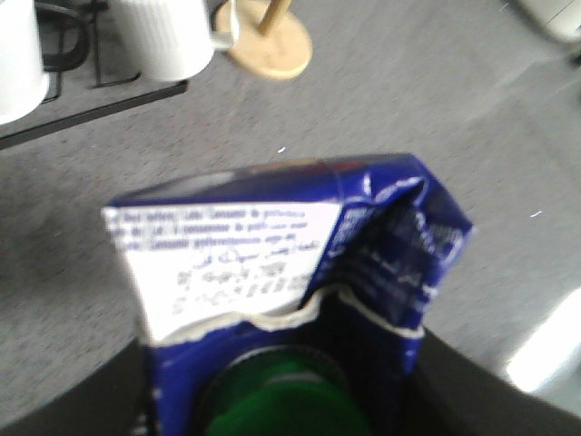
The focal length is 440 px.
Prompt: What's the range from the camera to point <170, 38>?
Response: Approximately 37.7 centimeters.

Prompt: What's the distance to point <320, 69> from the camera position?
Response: Approximately 59.2 centimeters.

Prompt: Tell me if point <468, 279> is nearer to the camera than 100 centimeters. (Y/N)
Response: Y.

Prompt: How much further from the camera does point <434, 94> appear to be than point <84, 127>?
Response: Approximately 20.1 centimeters.

